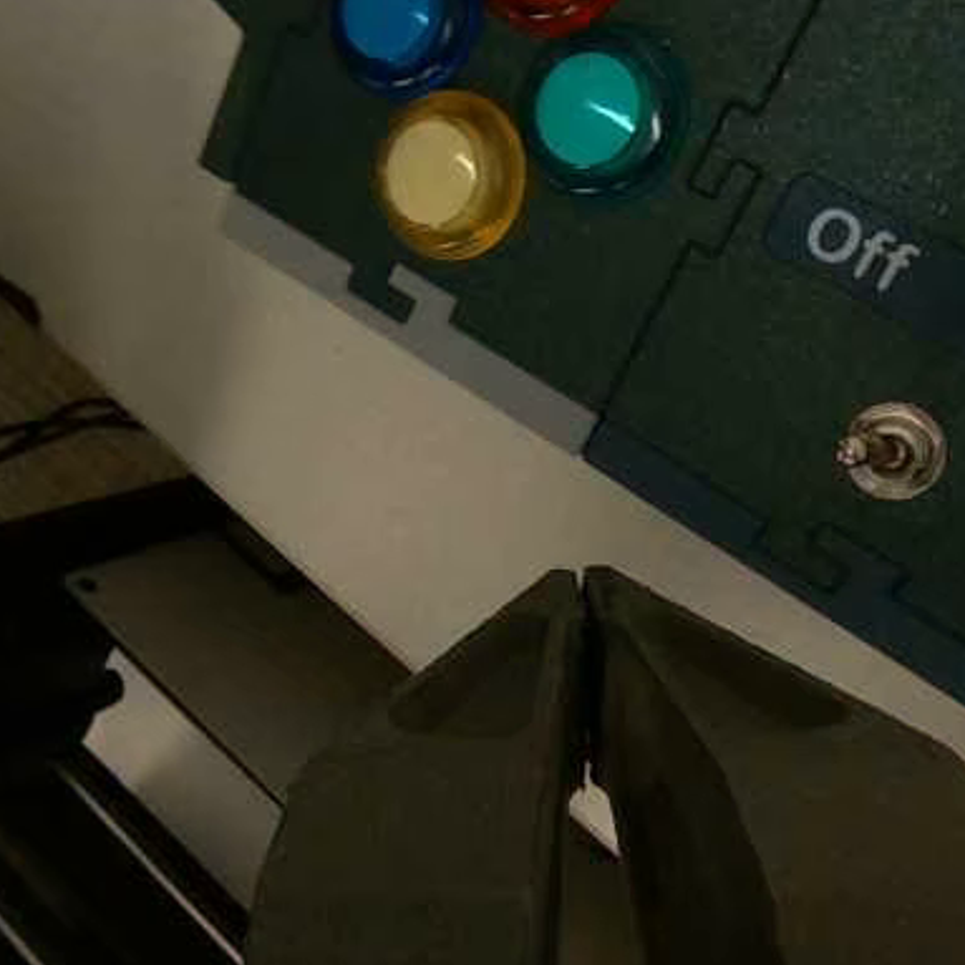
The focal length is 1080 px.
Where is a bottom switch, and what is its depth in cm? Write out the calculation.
Pixel: (890, 449)
Edges: (857, 415), (930, 488)
Size in the image = √((930 − 857)² + (488 − 415)²) = 103 px
Real size ≈ 1.7 cm
Depth = focal length × real size / size in the image = 1080 × 1.7 / 103 = 17.8 cm
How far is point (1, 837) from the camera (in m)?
0.34
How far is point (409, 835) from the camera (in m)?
0.07
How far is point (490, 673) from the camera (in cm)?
10.2
